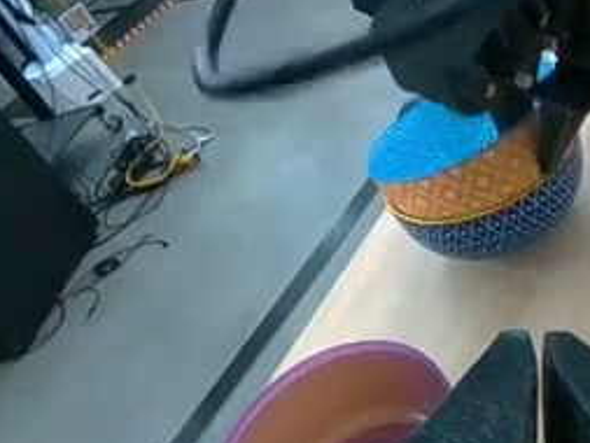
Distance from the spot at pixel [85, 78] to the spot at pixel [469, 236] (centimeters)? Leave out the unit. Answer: 343.6
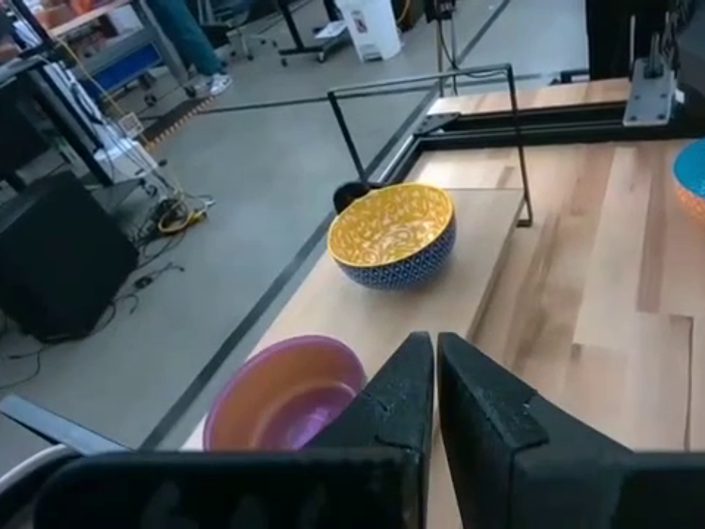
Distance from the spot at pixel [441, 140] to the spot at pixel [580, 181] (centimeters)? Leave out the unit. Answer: 22.8
